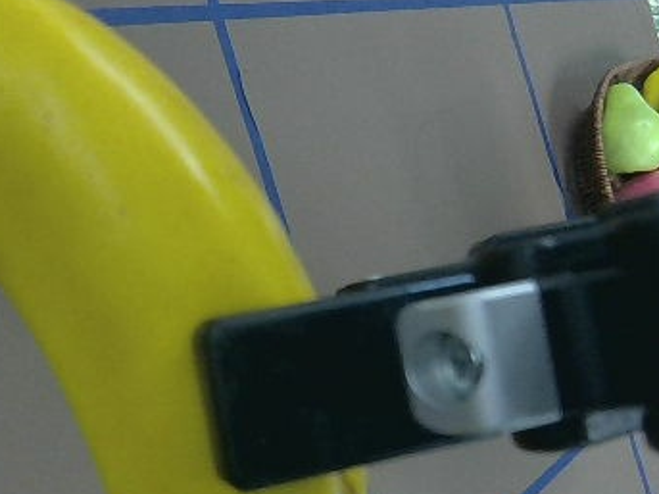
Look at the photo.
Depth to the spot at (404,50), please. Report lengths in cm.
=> 71.5
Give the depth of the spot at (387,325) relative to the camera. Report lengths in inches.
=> 4.2
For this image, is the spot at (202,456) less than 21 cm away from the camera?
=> Yes.
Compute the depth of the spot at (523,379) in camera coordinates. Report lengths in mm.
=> 105
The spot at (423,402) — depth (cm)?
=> 10.7
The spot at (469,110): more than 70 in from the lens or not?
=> No.
